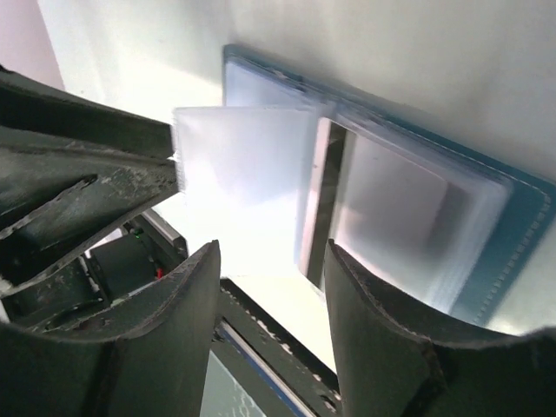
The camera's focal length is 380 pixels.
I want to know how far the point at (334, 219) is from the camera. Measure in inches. 6.2 in
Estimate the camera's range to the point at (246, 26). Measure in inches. 6.9 in
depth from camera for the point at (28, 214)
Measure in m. 0.140 m
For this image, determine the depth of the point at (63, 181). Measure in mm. 142 mm
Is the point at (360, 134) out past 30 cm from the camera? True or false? False
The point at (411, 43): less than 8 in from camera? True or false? True
